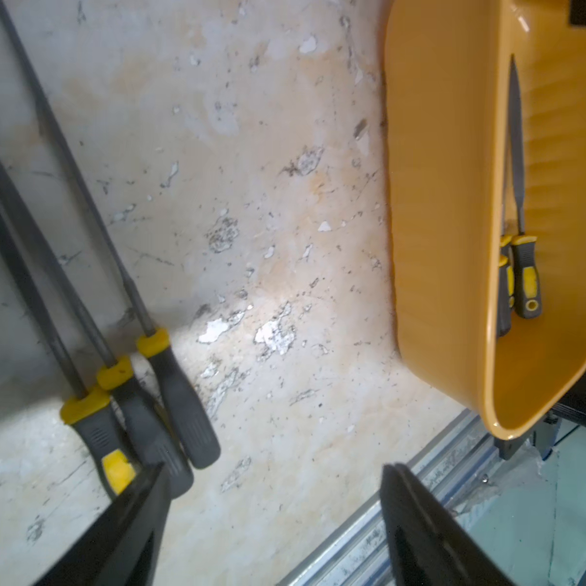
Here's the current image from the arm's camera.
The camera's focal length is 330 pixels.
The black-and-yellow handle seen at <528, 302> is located 251 mm from the end effector's fingertips.
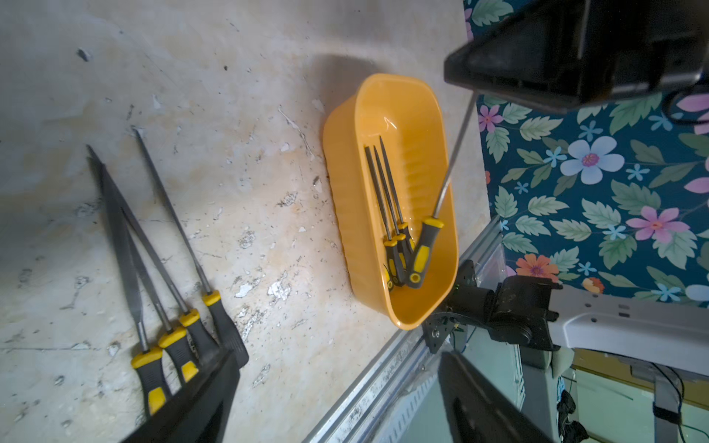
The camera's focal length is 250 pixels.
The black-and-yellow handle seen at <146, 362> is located 148 mm from the end effector's fingertips.
